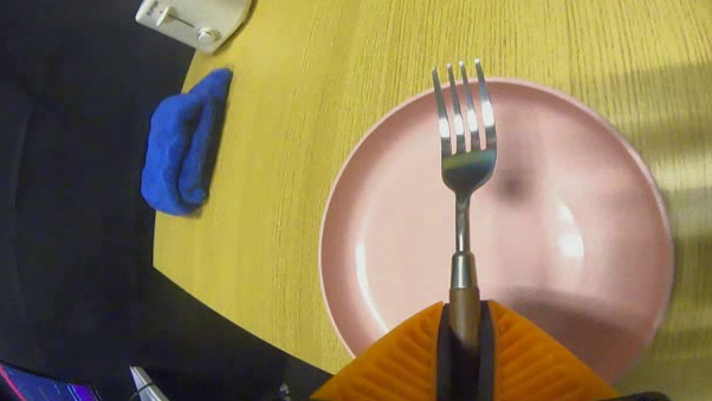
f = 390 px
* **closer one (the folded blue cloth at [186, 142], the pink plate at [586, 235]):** The pink plate
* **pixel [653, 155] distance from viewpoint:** 13.5 cm
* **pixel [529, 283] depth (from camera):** 16.6 cm
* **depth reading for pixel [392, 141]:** 23.1 cm
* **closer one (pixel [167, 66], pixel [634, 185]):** Pixel [634, 185]
